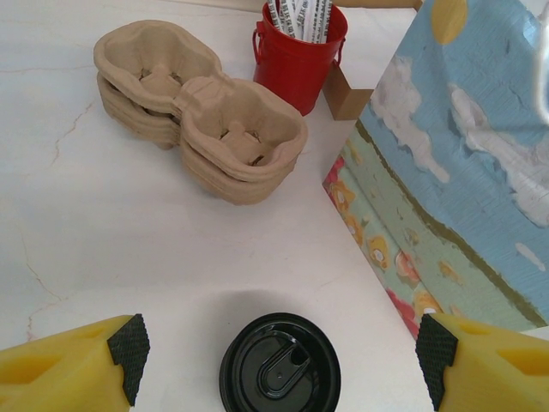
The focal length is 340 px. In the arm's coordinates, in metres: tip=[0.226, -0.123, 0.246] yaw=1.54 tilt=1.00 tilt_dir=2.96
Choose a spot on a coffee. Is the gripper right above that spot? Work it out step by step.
Coffee: pixel (280, 374)
Going straight down, the gripper lands at: (226, 375)
Offset right in the image ≈ 0.043 m
Offset up in the image ≈ 0.001 m
Image right, in the arm's axes = (cos(yaw), sin(yaw)) = (cos(1.54), sin(1.54)) = (0.031, 1.000)
Image up, in the arm's axes = (-sin(yaw), cos(yaw)) = (-1.000, 0.031)
Move = offset right · image right + offset up · image up = 0.043 · (0.031, 1.000) + 0.001 · (-1.000, 0.031) = (0.000, 0.043) m
Goal = tip + move = (0.226, -0.123) + (0.000, 0.043) = (0.226, -0.080) m
Length of the move = √(0.000² + 0.043²) = 0.043 m
Lined up (within 0.02 m)? 0.043 ≥ 0.02, so no
